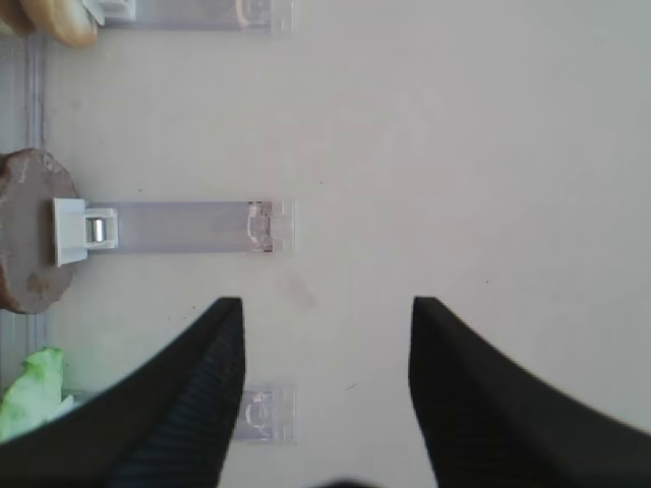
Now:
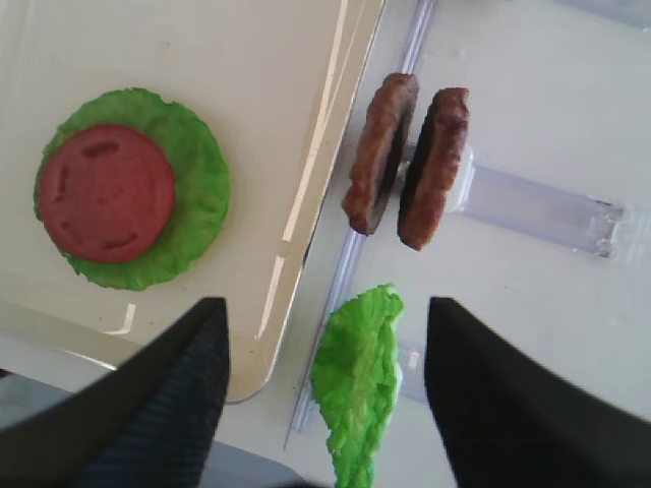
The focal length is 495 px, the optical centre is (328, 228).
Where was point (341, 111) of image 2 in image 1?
out of view
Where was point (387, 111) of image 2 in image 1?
out of view
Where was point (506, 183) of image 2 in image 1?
[158, 211]
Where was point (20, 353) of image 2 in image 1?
out of view
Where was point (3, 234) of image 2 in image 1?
out of view
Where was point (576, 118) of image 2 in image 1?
[203, 132]
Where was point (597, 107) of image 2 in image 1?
[219, 117]
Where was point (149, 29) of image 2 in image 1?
out of view
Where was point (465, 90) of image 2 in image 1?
[18, 150]
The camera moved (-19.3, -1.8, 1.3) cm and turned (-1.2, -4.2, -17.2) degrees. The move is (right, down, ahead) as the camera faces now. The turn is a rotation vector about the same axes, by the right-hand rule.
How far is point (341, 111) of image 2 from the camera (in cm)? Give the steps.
Same point in image 1: out of view, so can't triangulate
Depth by eye ~ 32.4 cm
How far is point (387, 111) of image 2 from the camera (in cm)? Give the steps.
Same point in image 1: out of view, so can't triangulate
Depth by eye ~ 23.7 cm
